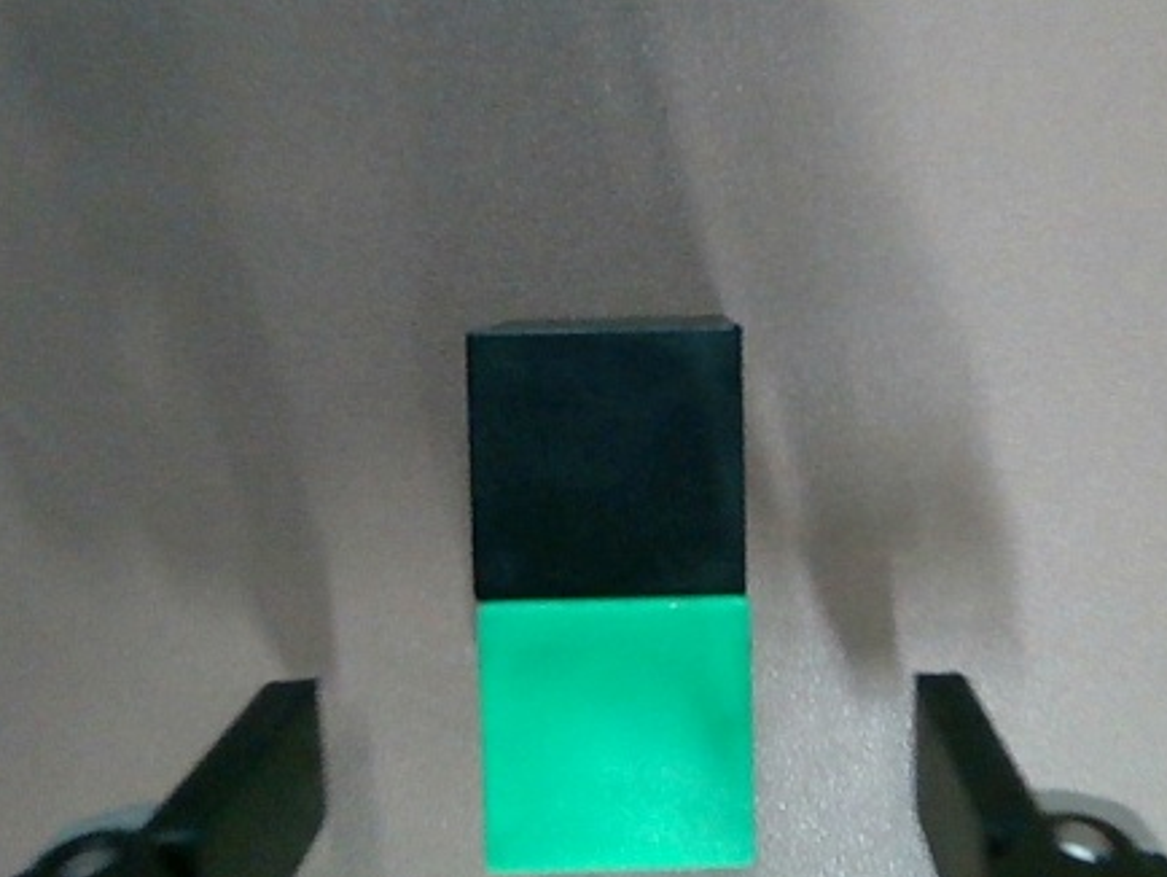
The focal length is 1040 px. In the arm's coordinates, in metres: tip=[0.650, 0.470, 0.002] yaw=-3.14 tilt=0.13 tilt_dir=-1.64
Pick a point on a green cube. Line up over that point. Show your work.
Green cube: pixel (619, 733)
Spot straight below the gripper: (618, 697)
Gap right in the picture ~ 0.002 m
Gap up in the picture ~ 0.008 m (as if seen from straight overhead; perspective puts the point's pixel below the landing spot)
Picture right, in the arm's axes = (cos(yaw), sin(yaw)) = (cos(-3.14), sin(-3.14)) = (-1.000, -0.002)
Picture up, in the arm's axes = (-sin(yaw), cos(yaw)) = (0.002, -1.000)
Move = gap right * picture right + gap up * picture up = 0.002 * (-1.000, -0.002) + 0.008 * (0.002, -1.000) = (-0.002, -0.008) m
Target = tip + move = (0.650, 0.470) + (-0.002, -0.008) = (0.648, 0.462) m
Distance to move = sqrt((-0.002)**2 + (-0.008)**2) = 0.008 m
Lined up before the move (within 0.02 m)? 0.008 < 0.02, so yes
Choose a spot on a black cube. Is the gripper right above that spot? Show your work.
Black cube: pixel (606, 455)
Spot straight below the gripper: (618, 697)
Gap right in the picture ~ 0.001 m
Gap up in the picture ~ 0.042 m
Picture right, in the arm's axes = (cos(yaw), sin(yaw)) = (cos(-3.14), sin(-3.14)) = (-1.000, -0.002)
Picture up, in the arm's axes = (-sin(yaw), cos(yaw)) = (0.002, -1.000)
Move = gap right * picture right + gap up * picture up = 0.001 * (-1.000, -0.002) + 0.042 * (0.002, -1.000) = (-0.001, -0.042) m
Target = tip + move = (0.650, 0.470) + (-0.001, -0.042) = (0.649, 0.428) m
Distance to move = sqrt((-0.001)**2 + (-0.042)**2) = 0.042 m
Lined up (within 0.02 m)? 0.042 >= 0.02, so no
